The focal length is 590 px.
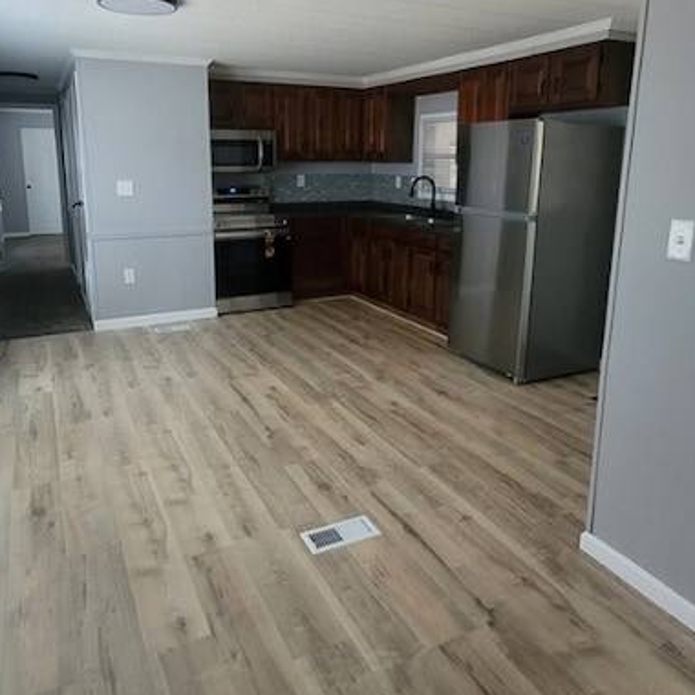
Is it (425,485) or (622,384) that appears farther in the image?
(425,485)

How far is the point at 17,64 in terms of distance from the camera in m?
4.87

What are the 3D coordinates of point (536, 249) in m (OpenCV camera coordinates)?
(1.20, -0.64, 3.72)

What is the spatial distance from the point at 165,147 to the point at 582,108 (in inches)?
126

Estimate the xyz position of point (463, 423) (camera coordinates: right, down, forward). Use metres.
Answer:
(0.65, 0.40, 3.41)

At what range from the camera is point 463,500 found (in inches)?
105

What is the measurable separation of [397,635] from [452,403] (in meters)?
1.86

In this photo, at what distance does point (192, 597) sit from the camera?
82.6 inches

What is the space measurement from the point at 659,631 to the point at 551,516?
24.3 inches

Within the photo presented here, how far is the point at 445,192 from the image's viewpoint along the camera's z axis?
18.2ft

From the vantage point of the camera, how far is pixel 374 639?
76.7 inches

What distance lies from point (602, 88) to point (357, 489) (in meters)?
2.80

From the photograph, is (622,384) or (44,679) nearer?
(44,679)

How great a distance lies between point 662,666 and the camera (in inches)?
74.1

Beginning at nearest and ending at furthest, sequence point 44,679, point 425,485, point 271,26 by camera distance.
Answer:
point 44,679
point 425,485
point 271,26

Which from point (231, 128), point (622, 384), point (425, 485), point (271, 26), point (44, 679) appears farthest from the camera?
point (231, 128)

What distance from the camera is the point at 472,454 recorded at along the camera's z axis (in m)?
3.06

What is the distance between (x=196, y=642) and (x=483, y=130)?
3.32 meters

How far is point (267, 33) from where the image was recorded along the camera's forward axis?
3600 millimetres

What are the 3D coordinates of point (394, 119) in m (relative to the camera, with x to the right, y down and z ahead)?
(0.46, -2.28, 5.64)

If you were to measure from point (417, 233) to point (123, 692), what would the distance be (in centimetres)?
396

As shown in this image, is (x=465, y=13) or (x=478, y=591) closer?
(x=478, y=591)

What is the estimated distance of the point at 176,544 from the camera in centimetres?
236
